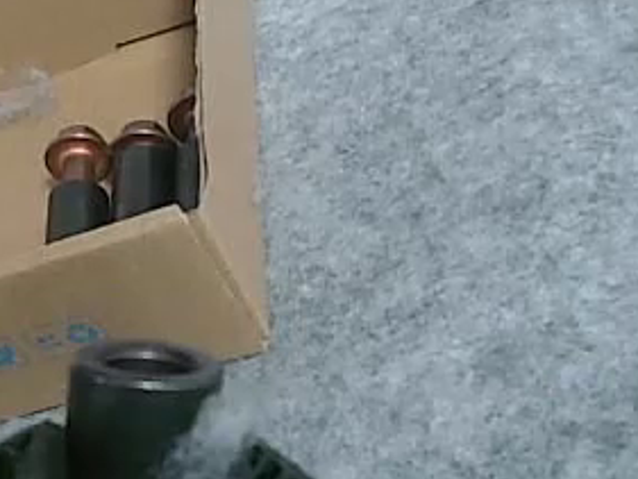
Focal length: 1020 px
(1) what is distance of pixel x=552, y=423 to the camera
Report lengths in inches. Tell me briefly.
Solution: Pixel x=552, y=423 has a depth from the camera of 7.9 inches.
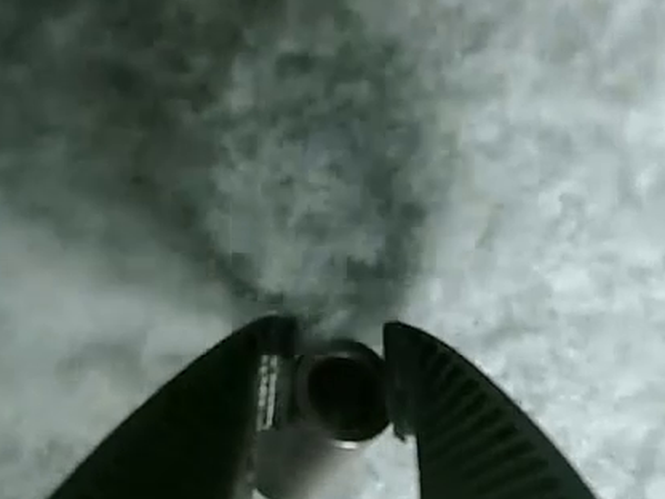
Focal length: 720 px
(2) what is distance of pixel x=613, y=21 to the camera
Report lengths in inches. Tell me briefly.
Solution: Pixel x=613, y=21 has a depth from the camera of 4.2 inches.
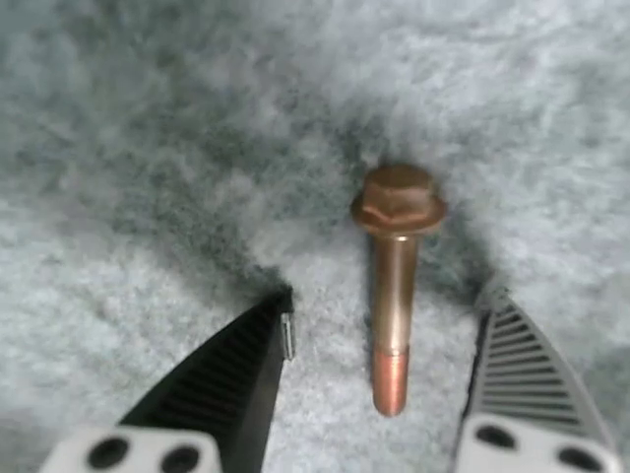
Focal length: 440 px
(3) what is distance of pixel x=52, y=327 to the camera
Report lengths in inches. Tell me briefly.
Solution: Pixel x=52, y=327 has a depth from the camera of 5.0 inches.
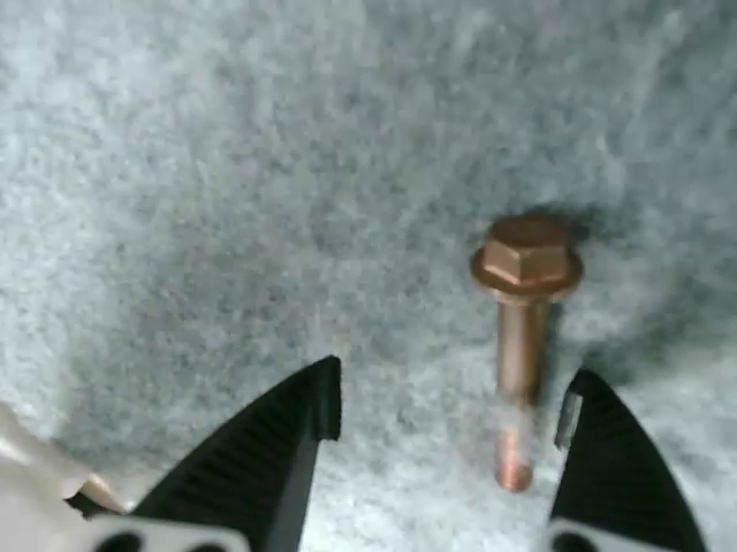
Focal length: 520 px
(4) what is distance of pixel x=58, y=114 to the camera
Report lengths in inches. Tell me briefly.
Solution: Pixel x=58, y=114 has a depth from the camera of 4.4 inches.
